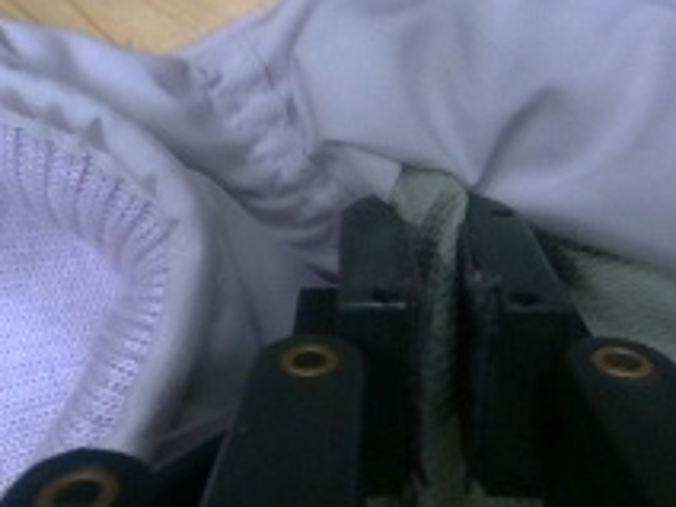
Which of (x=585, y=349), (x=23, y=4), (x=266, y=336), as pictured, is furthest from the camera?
(x=23, y=4)

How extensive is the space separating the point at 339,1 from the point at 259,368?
8.2 cm

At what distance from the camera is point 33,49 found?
0.123 metres

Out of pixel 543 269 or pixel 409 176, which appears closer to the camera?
pixel 543 269

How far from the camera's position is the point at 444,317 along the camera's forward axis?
94mm

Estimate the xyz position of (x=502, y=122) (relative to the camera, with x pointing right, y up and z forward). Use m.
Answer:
(0.028, 0.022, 0.117)

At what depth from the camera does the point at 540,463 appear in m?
0.079

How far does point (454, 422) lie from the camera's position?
91 mm

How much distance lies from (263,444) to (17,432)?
0.183 feet

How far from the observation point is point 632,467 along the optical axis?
0.057m

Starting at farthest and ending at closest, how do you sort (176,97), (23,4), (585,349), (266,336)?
1. (23,4)
2. (176,97)
3. (266,336)
4. (585,349)

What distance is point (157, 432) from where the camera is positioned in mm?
90

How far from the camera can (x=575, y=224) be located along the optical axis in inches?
4.31

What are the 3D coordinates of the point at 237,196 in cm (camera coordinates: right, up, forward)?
(-1.7, 1.0, 12.1)

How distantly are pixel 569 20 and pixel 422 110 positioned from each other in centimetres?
3.2

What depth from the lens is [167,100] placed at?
122mm

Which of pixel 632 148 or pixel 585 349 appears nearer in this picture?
pixel 585 349

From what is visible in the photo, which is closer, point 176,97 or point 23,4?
point 176,97

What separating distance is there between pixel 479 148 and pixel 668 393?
5.9cm

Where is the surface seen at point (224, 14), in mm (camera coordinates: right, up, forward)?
(-24, 51, 148)

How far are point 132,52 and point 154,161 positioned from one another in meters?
0.042

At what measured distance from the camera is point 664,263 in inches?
4.22

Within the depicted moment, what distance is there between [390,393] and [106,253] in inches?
2.09
